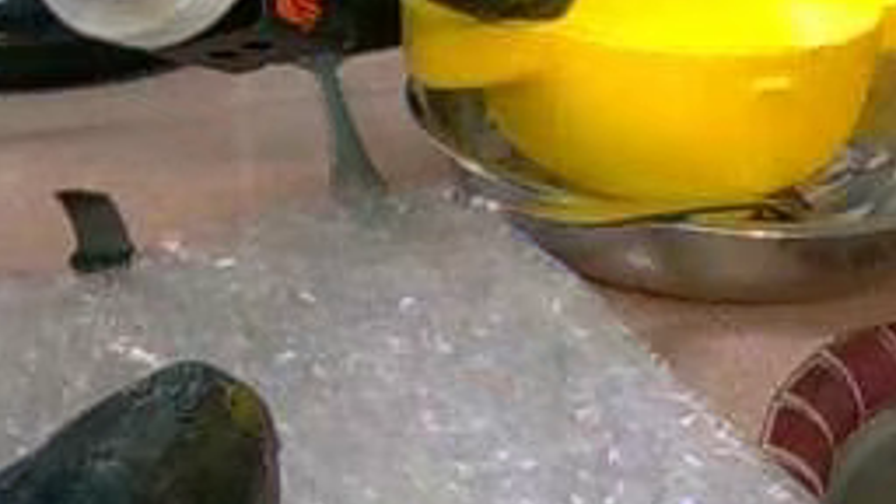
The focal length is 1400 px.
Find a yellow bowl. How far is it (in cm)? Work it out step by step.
Position in the image: (701, 75)
Endpoints: (408, 51), (869, 81)
Size in pixels = sqrt((869 - 408)**2 + (81 - 51)**2) = 462 px
True size ~ 11.1 cm
Distance from the camera = focal length * true size / size in pixels = 1400 * 11.1 / 462 = 33.6 cm
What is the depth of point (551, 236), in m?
0.33
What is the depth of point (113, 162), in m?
0.39
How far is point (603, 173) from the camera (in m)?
0.34
